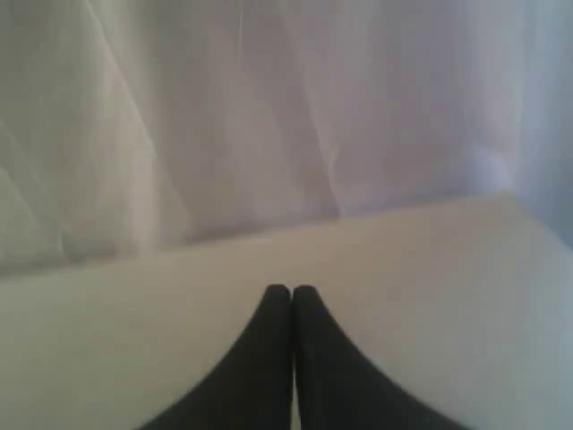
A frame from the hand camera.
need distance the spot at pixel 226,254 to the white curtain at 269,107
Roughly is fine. 222 millimetres
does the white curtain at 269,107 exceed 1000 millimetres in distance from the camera No
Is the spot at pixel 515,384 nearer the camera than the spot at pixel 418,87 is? Yes
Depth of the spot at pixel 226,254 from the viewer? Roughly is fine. 646 millimetres
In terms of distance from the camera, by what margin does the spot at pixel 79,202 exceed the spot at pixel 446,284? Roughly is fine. 141 millimetres
